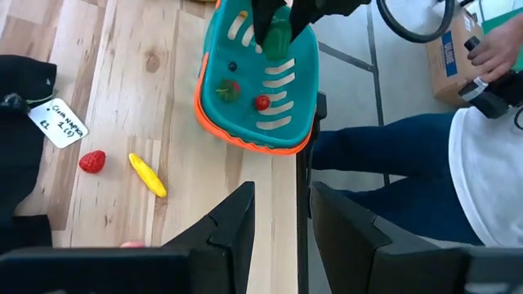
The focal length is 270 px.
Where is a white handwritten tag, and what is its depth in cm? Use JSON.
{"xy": [60, 122], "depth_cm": 29.5}
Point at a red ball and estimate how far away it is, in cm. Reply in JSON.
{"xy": [261, 103], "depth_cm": 43.0}
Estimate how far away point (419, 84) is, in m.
2.595
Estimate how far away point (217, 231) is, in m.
0.065
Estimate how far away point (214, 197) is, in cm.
37.8
